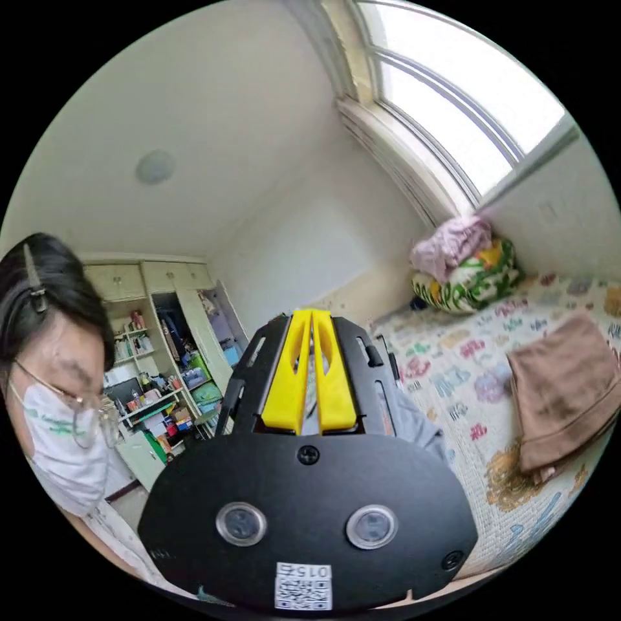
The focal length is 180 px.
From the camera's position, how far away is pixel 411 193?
2.162 meters

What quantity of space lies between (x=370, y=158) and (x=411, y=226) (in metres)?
1.535

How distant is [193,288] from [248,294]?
1447mm

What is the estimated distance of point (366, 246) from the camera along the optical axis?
2.856 m

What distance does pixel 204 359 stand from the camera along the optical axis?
131.42 inches

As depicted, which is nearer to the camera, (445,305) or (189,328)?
(445,305)

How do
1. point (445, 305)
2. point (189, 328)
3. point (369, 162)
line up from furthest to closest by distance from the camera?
1. point (189, 328)
2. point (369, 162)
3. point (445, 305)

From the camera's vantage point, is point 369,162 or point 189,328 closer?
point 369,162

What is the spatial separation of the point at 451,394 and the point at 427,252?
1.506 metres

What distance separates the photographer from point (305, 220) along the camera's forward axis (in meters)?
3.160

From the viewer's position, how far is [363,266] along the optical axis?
9.663ft

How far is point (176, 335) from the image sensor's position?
3.099m

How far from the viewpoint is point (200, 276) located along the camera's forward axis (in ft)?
13.592

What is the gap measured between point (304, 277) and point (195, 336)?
2.588 meters

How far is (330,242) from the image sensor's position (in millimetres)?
3074

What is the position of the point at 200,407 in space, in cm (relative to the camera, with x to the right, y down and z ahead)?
(-209.7, 175.8, 288.5)

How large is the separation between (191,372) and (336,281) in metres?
3.307

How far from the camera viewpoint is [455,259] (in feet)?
4.289

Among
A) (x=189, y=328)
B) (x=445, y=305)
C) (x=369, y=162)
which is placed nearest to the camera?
(x=445, y=305)

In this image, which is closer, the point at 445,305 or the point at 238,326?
the point at 445,305

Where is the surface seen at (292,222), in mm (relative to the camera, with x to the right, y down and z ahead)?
(-332, -1833, 3260)

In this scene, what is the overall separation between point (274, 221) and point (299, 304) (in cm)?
179.3

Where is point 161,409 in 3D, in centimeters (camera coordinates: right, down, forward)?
(-254.8, 158.8, 225.6)
